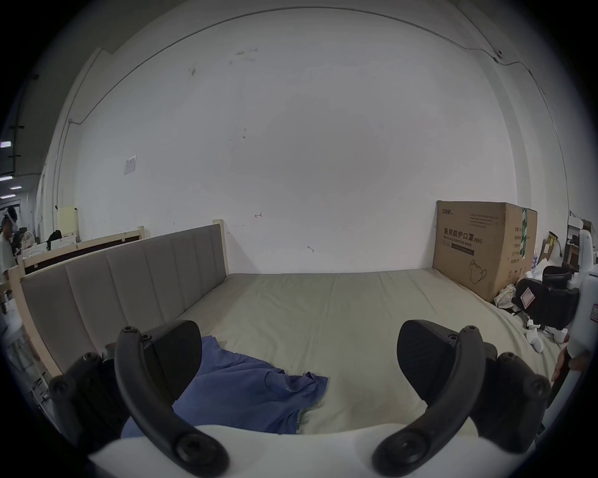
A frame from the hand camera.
Quick one: how much further out is point [291, 103] than point [186, 281] (centimeters)? No need to be exact. Tell me briefly.
Answer: Around 24 cm deeper.
Point [237, 229]: less than 200 cm from camera? Yes or no?
Answer: Yes
does the camera sit more than 50 cm from point [395, 237]
Yes or no?
Answer: Yes
